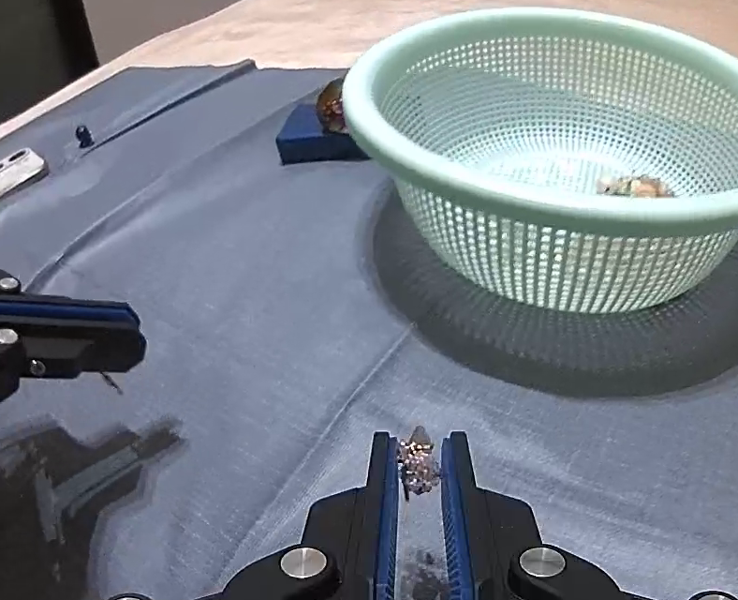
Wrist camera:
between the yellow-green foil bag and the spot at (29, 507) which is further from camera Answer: No yellow-green foil bag in view.
